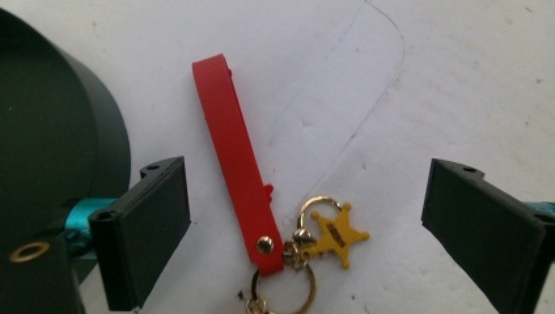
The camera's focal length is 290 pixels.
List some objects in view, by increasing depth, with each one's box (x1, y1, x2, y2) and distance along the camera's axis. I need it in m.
red strap keychain: [192, 55, 284, 276], 0.135 m
dark green round container: [0, 9, 130, 254], 0.143 m

